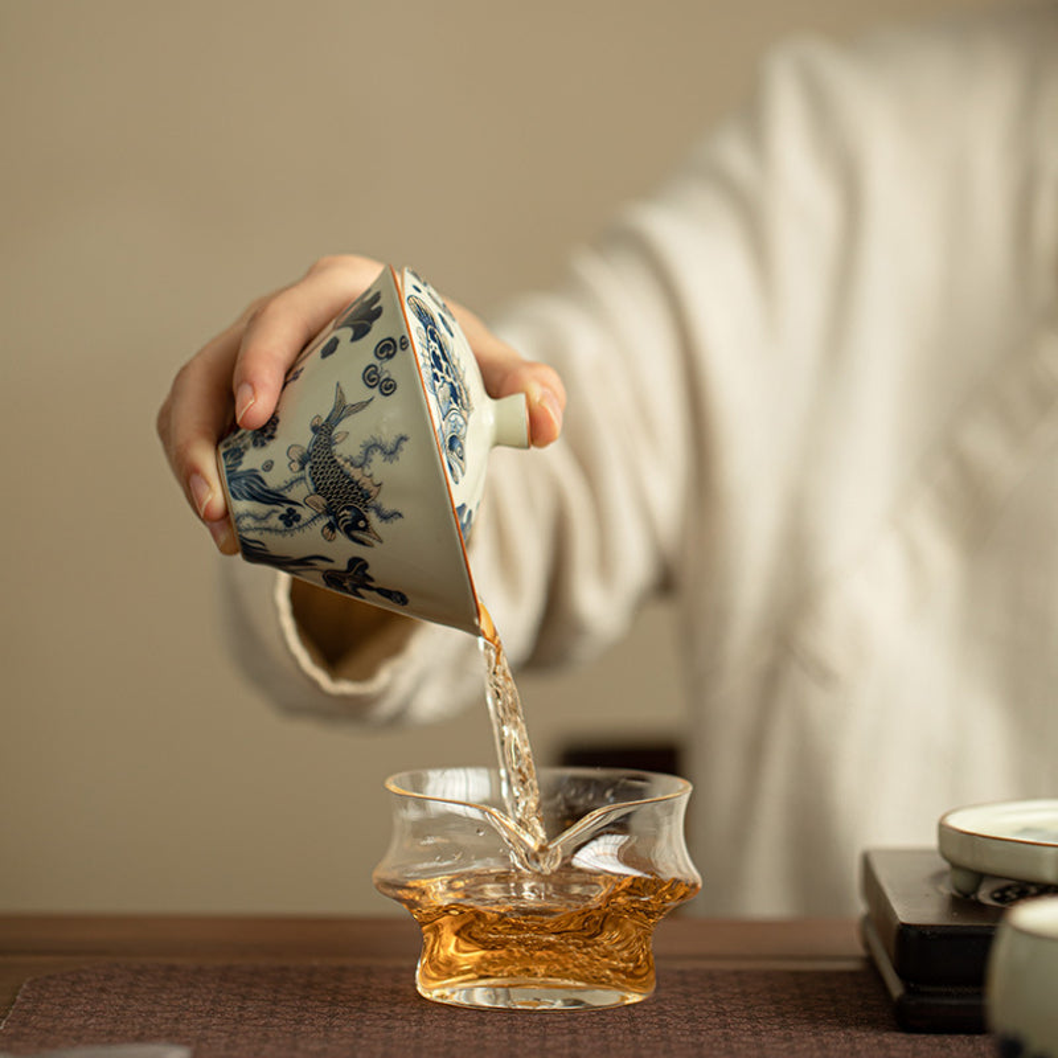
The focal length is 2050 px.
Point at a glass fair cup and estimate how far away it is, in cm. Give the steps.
Pixel: (533, 889)
Edges: (377, 886), (700, 881)
Apparent size = √((700 − 377)² + (886 − 881)²) = 323 px
True size ≈ 8.7 cm
Depth = focal length × true size ÷ apparent size = 2050 × 8.7 ÷ 323 = 55.2 cm
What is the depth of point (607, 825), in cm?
54.3
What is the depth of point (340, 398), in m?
0.541
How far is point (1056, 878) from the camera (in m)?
0.537
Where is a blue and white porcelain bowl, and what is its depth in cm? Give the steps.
Pixel: (374, 458)
Edges: (345, 593), (414, 273)
Apparent size = √((414 − 345)² + (593 − 273)²) = 327 px
True size ≈ 8.7 cm
Depth = focal length × true size ÷ apparent size = 2050 × 8.7 ÷ 327 = 54.5 cm
